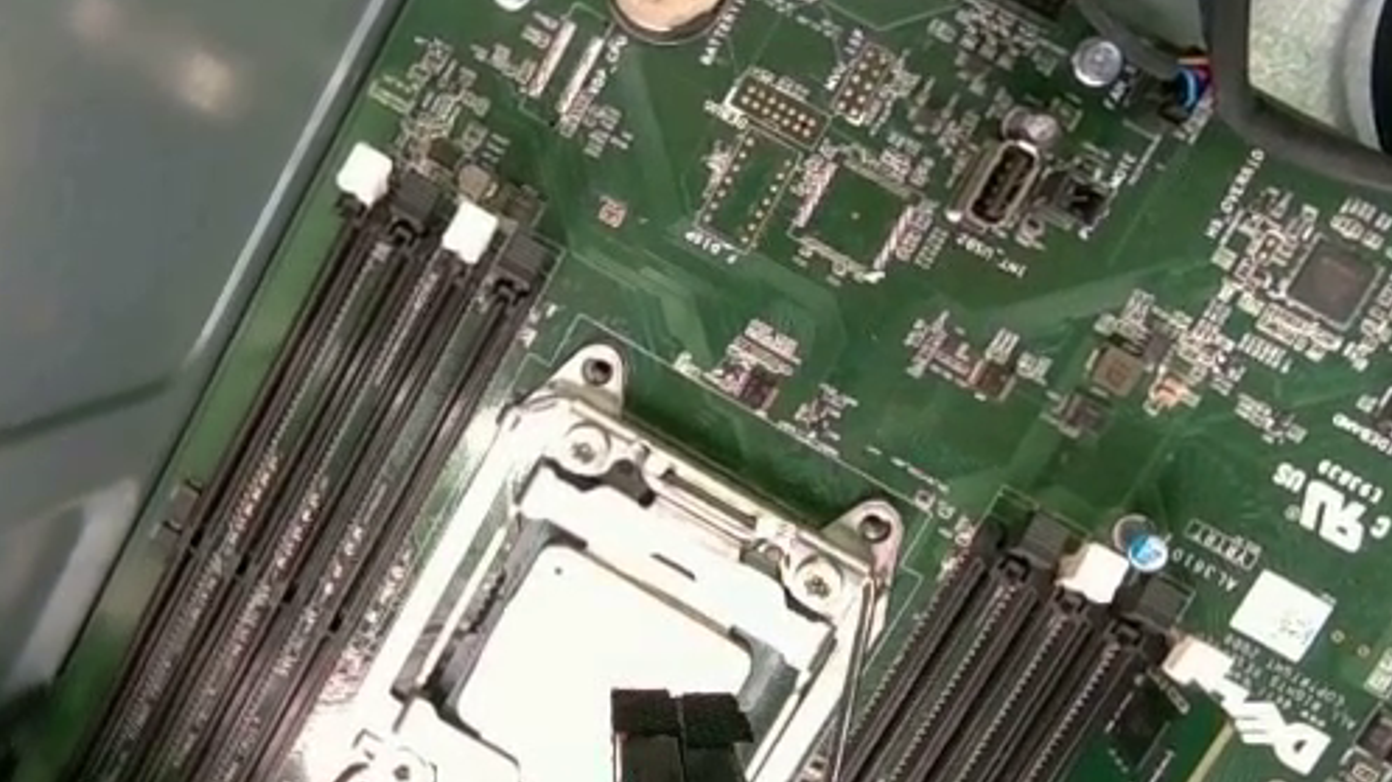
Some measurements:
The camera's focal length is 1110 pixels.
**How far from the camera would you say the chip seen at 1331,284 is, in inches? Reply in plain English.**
The range from the camera to the chip seen at 1331,284 is 7.2 in.

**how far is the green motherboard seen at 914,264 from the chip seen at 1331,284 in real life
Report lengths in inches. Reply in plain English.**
Straight-line distance, the chip seen at 1331,284 to the green motherboard seen at 914,264: 2.7 in.

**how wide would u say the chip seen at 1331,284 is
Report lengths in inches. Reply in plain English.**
The estimated width of the chip seen at 1331,284 is 0.5 in.

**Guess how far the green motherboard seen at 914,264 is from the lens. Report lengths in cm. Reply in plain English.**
Measured from the camera, the green motherboard seen at 914,264 is 19.2 cm away.

